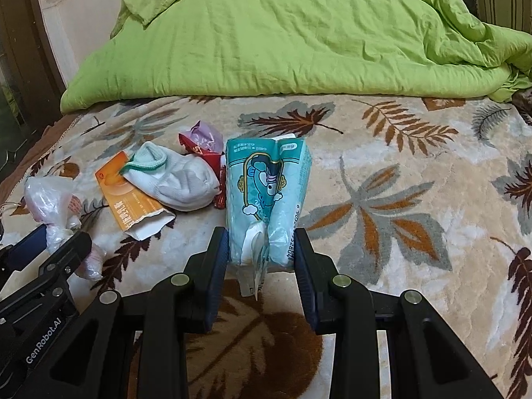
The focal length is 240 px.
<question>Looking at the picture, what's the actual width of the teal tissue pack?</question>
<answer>Somewhere near 37 mm.</answer>
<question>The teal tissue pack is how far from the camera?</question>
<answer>Its depth is about 125 mm.</answer>
